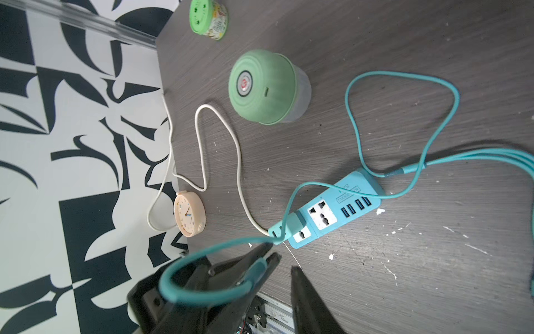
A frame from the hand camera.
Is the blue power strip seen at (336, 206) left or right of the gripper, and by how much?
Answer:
Compared with the fingertips, the blue power strip seen at (336, 206) sits off to the side by 10.8 cm to the right.
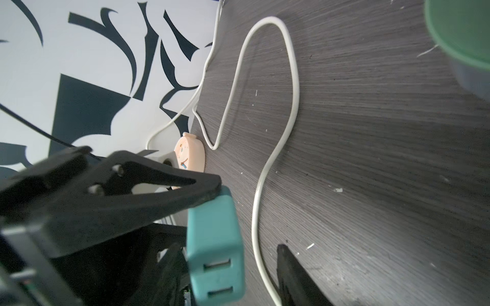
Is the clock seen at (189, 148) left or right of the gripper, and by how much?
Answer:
Compared with the fingertips, the clock seen at (189, 148) sits off to the side by 10.0 cm to the left.
